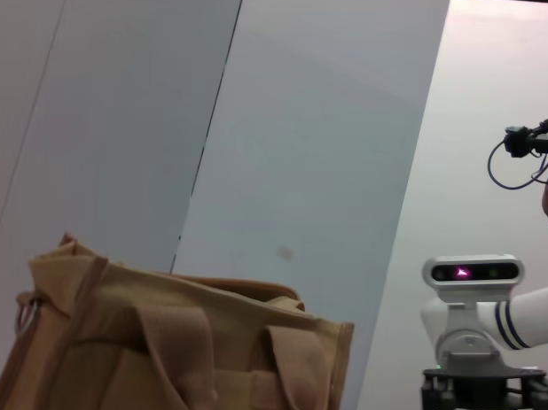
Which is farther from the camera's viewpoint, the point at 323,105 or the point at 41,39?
the point at 323,105

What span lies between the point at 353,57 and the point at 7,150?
55.5 centimetres

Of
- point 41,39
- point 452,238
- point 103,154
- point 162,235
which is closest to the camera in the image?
point 41,39

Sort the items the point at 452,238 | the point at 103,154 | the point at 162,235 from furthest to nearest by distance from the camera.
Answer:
the point at 452,238 → the point at 162,235 → the point at 103,154

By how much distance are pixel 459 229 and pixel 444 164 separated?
0.703 ft

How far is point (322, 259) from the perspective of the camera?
0.88 meters

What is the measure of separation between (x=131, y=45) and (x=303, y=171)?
1.061ft

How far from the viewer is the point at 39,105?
57.7 cm

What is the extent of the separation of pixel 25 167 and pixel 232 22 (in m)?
0.44

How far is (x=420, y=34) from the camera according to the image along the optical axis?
0.94 meters

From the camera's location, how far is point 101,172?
0.68 metres

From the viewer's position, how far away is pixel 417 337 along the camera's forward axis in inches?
64.25

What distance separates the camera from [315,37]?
85.9 centimetres

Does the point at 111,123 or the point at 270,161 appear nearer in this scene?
the point at 111,123

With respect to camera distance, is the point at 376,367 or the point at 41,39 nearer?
the point at 41,39

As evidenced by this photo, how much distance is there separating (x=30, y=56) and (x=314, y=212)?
0.48 m

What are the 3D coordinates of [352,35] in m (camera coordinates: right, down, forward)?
(0.127, -0.276, 0.886)

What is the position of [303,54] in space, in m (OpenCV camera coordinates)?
(0.047, -0.237, 0.853)

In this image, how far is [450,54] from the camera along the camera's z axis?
5.875 feet

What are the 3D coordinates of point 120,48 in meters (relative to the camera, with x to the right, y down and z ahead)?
(-0.189, -0.193, 0.669)

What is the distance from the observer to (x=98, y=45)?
2.093 ft

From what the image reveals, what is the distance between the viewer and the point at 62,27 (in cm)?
58.5

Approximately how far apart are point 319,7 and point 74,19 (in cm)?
40.5
